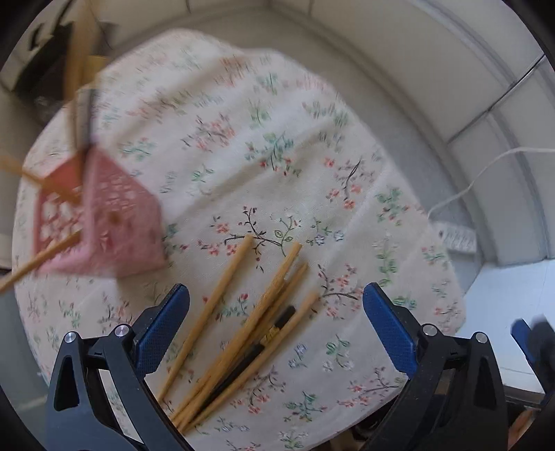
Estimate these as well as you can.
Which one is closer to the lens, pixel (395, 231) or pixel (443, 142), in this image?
Pixel (395, 231) is closest.

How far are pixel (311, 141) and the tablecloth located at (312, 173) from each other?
Roughly 36 mm in a straight line.

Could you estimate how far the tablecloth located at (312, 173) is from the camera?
About 194 mm.

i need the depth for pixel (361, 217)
188 mm, roughly.

